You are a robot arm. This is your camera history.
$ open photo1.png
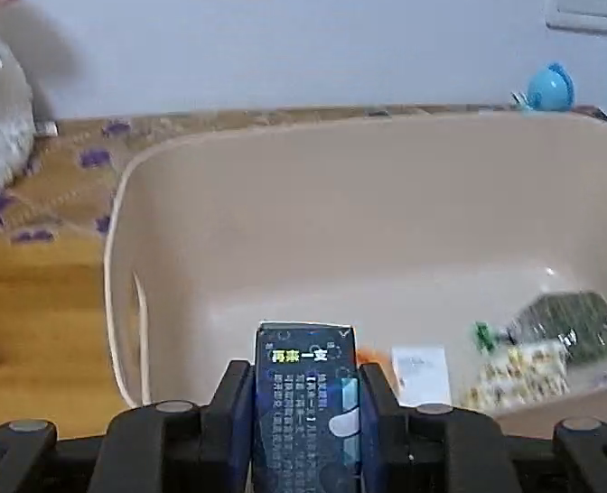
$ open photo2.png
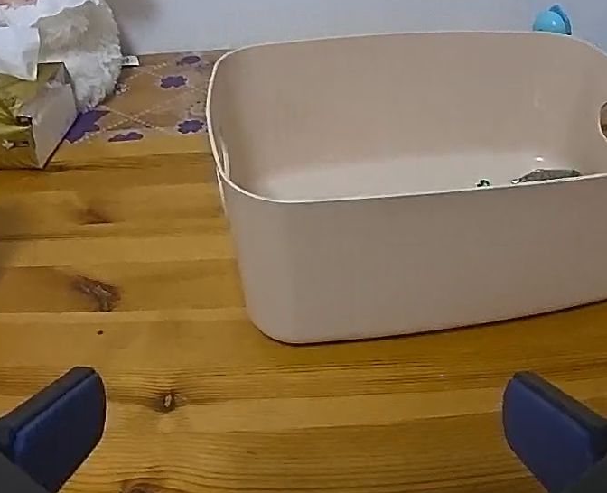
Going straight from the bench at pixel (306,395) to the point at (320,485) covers 6 centimetres.
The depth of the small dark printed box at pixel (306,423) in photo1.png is 13 centimetres.
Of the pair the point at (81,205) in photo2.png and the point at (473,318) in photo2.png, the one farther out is the point at (81,205) in photo2.png.
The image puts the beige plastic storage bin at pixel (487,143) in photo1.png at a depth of 39 centimetres.
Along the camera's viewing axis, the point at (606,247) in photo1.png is 40 centimetres out.
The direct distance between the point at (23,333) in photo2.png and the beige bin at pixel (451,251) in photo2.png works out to 28 centimetres.
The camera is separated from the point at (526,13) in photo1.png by 62 centimetres.
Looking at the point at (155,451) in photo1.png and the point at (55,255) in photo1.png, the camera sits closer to the point at (155,451) in photo1.png.
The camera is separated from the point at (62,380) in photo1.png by 37 centimetres.
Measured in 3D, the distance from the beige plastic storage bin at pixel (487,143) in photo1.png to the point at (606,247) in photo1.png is 11 centimetres.
